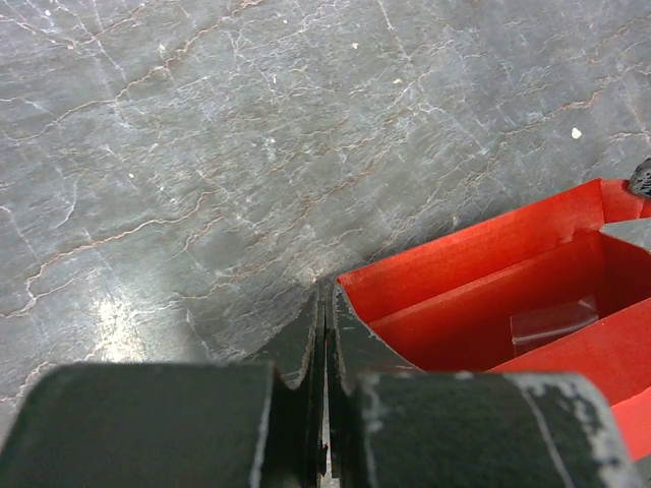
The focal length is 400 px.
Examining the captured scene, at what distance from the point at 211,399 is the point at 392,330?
5.55 inches

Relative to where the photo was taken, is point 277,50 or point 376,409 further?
point 277,50

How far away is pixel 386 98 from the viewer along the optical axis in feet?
0.62

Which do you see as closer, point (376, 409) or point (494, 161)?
point (376, 409)

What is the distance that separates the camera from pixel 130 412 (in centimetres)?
3.1

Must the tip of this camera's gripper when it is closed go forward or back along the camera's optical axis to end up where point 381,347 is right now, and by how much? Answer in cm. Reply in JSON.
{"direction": "back", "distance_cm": 5.9}

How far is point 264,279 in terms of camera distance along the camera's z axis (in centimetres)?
16.5

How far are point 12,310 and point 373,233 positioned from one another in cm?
14.0

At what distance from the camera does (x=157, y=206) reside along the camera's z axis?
155mm

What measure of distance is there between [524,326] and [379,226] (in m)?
0.08

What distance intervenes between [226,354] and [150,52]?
12.6 cm

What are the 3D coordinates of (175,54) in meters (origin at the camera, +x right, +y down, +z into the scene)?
(-0.065, -0.079, 0.163)

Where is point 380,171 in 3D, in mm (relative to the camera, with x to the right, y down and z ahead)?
(23, -34, 185)

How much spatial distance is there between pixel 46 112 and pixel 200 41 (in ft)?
0.22

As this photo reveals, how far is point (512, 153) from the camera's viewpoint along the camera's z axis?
0.21 m

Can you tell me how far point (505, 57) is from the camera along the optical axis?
0.705 ft

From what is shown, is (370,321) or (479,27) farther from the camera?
(479,27)

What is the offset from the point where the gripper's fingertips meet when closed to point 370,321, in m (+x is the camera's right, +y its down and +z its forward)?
(0.018, 0.012, 0.016)

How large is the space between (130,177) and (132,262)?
33mm

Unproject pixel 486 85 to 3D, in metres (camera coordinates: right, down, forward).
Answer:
(0.082, -0.084, 0.209)

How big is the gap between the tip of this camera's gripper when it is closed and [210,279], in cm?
4.7

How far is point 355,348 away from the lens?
8.8 centimetres

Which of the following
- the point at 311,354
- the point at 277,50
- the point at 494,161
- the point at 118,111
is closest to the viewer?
the point at 311,354

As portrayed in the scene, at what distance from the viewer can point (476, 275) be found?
170 mm

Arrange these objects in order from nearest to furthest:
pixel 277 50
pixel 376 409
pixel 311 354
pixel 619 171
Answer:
pixel 376 409, pixel 311 354, pixel 277 50, pixel 619 171

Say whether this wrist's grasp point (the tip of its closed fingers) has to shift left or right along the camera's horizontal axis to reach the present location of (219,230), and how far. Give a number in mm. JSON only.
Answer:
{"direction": "left", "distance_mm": 43}

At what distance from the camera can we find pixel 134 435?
0.03 metres
